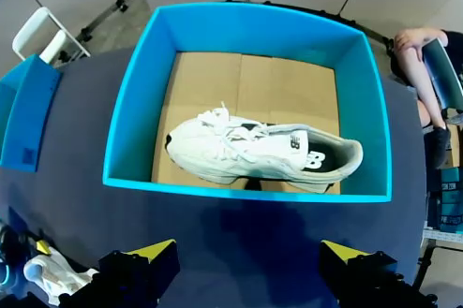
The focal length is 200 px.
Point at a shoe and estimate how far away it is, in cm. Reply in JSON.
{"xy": [222, 148], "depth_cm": 25.9}
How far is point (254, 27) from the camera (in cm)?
28.4
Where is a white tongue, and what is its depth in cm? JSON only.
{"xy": [289, 147], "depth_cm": 24.3}
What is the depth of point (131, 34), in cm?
117.0
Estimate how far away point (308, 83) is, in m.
0.371
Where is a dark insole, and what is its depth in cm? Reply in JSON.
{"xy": [322, 161], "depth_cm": 30.1}
